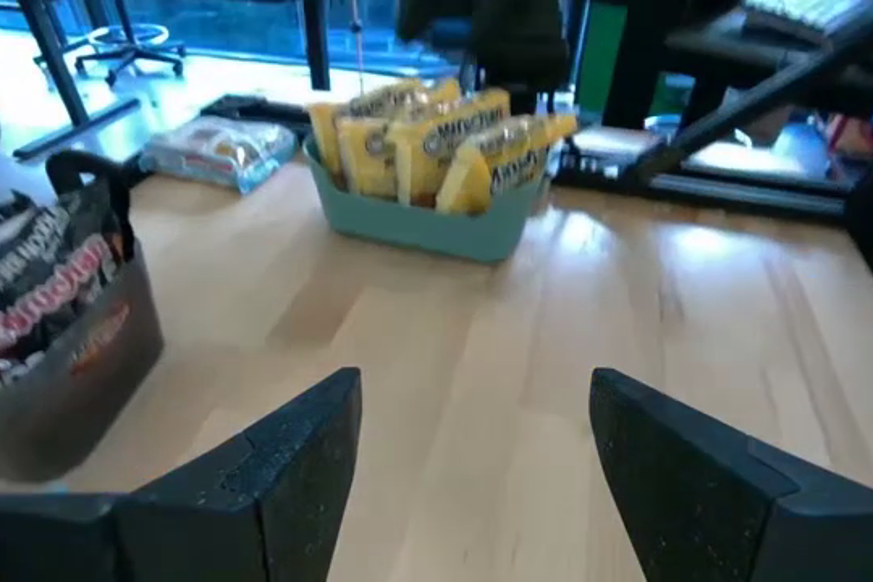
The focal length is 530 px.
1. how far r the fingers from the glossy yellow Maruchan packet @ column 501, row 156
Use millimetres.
330 mm away.
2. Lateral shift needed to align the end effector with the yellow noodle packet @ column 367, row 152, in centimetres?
I'd say 5.9 cm left.
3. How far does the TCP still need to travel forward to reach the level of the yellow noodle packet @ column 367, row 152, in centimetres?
34.7 cm in the pointing direction.
